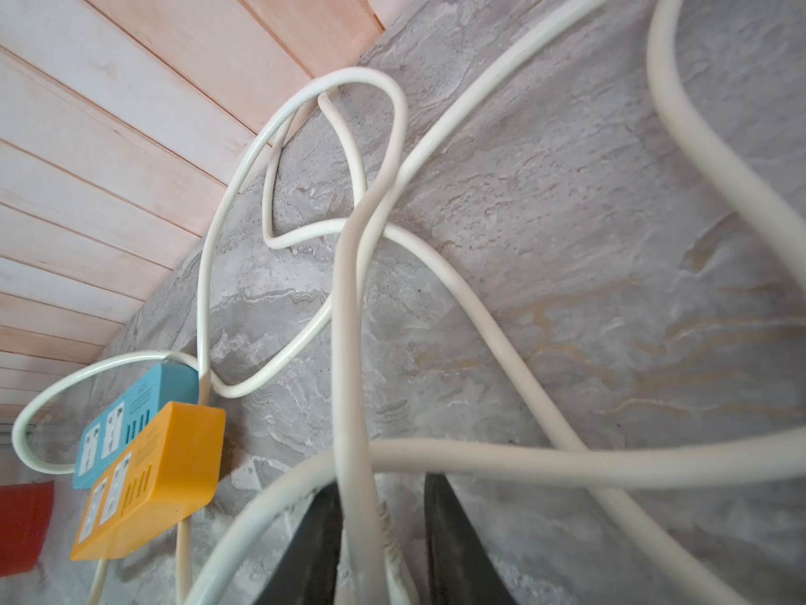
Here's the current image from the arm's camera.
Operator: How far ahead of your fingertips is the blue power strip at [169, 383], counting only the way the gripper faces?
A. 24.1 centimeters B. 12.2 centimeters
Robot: B. 12.2 centimeters
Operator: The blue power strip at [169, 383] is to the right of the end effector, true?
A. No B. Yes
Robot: A. No
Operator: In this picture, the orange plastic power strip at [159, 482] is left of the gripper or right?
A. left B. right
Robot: A. left
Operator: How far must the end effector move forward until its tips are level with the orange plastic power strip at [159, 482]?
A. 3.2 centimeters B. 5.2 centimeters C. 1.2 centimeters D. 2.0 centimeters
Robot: B. 5.2 centimeters
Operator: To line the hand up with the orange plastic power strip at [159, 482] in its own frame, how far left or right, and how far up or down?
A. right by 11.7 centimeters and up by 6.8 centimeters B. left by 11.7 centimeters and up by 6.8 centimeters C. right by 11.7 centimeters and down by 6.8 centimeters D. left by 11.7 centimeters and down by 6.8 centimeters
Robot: D. left by 11.7 centimeters and down by 6.8 centimeters
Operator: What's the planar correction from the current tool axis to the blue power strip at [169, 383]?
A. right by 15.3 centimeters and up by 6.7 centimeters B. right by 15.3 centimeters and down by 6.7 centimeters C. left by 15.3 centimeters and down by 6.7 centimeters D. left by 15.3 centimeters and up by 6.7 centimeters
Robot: C. left by 15.3 centimeters and down by 6.7 centimeters
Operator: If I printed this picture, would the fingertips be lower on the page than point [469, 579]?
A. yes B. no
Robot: B. no
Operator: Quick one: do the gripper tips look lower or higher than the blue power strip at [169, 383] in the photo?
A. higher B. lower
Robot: B. lower
